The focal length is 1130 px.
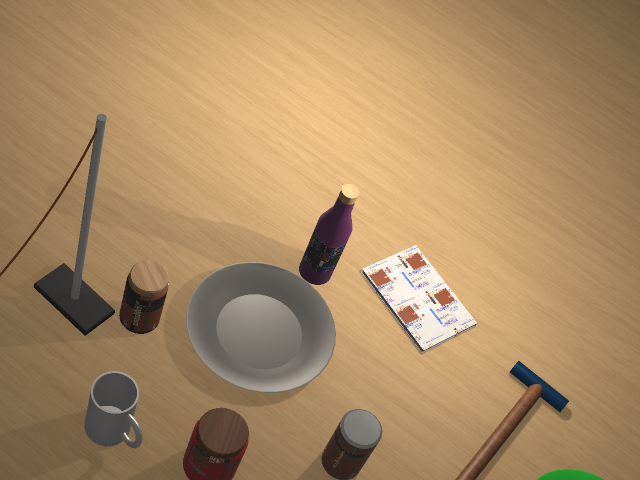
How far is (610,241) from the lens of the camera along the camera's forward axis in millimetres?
2232

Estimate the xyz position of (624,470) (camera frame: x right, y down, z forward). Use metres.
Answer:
(0.519, 0.393, 1.920)

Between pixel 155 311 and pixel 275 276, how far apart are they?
0.826 ft

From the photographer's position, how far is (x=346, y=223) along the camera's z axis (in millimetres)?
1867

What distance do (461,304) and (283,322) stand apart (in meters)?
0.337

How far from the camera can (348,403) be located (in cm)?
186.0

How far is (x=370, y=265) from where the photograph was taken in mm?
2029

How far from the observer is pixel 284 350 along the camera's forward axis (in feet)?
6.183

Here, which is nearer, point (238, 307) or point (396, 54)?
point (238, 307)

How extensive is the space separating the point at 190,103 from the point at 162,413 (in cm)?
66.7

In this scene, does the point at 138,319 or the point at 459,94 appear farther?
the point at 459,94

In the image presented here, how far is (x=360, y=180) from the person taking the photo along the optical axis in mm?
2159

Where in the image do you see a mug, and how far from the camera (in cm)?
(115, 399), 172.7 cm

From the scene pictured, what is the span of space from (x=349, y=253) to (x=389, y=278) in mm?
88

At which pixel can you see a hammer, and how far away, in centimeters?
[513, 418], 189.5 centimeters

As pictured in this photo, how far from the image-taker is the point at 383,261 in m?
2.042

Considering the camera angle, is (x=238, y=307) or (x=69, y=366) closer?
(x=69, y=366)

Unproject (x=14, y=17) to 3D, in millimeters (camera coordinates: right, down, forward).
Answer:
(-591, -431, 2181)

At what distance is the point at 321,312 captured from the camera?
1.931 metres
